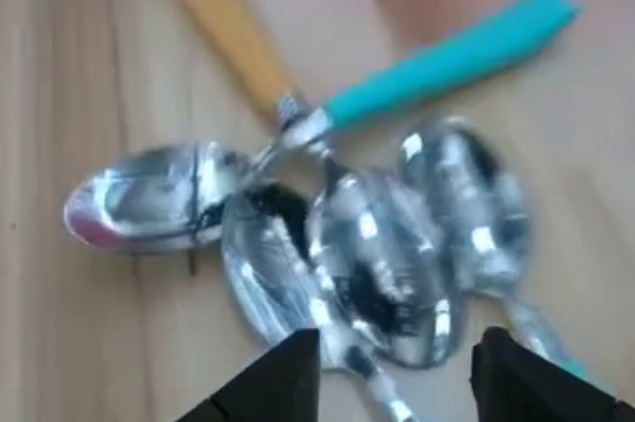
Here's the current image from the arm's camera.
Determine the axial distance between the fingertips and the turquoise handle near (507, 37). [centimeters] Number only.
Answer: 12.9
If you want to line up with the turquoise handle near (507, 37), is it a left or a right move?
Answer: right
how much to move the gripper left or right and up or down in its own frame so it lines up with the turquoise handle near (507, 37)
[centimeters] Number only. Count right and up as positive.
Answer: (5.2, 5.9)
